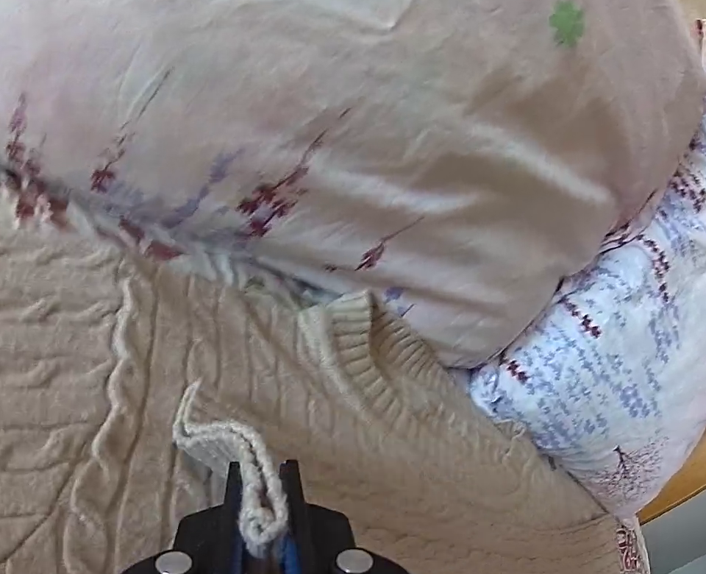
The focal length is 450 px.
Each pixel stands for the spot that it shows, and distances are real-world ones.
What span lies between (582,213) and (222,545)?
0.856ft

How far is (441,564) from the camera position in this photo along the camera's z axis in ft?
0.603

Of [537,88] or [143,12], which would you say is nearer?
[143,12]

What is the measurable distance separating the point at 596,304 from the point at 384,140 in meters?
0.235

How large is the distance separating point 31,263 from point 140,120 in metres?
0.062

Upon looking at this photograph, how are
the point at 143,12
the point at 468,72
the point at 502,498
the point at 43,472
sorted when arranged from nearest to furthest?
the point at 43,472
the point at 143,12
the point at 468,72
the point at 502,498

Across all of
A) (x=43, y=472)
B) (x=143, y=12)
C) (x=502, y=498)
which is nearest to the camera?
(x=43, y=472)

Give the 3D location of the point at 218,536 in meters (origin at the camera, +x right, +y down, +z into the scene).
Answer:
(-0.026, 0.049, 0.077)

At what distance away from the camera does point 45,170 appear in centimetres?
14.8

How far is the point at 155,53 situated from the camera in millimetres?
122

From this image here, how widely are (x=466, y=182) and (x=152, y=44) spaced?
135 mm

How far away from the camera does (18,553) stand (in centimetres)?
7.3

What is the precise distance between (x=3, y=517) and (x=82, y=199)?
13.5 centimetres

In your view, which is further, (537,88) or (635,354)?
(635,354)

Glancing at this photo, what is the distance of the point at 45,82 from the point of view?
0.382ft

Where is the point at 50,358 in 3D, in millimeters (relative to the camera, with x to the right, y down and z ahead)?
(-91, 19, 114)

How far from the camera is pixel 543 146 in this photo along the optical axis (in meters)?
0.195

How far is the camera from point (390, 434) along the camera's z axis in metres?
0.216

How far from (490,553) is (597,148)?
23.0cm

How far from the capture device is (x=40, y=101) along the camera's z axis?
0.396 feet

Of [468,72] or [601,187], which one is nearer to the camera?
[468,72]

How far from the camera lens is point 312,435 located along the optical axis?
0.179 metres

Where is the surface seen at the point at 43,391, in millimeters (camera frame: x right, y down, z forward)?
(-89, 28, 106)
